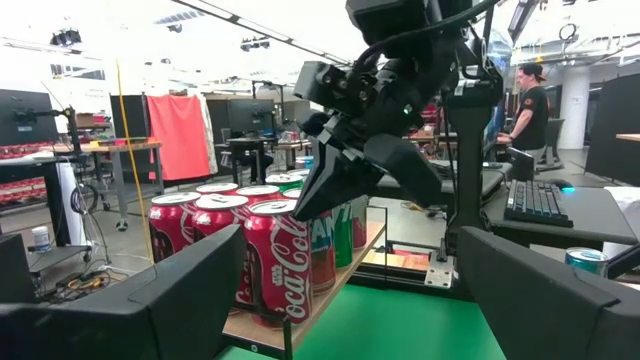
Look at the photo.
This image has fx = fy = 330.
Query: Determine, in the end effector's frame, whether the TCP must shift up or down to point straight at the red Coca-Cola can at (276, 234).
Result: Move down.
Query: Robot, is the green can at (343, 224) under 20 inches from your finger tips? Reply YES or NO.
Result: YES
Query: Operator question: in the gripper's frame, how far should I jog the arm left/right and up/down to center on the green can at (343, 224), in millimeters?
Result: Move the gripper 16 millimeters to the right and 144 millimeters down.
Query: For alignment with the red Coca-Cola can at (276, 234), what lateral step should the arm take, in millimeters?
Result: Maybe 53 millimeters to the left.
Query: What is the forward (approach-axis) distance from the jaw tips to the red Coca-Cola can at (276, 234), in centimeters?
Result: That'd be 16.7 centimeters.
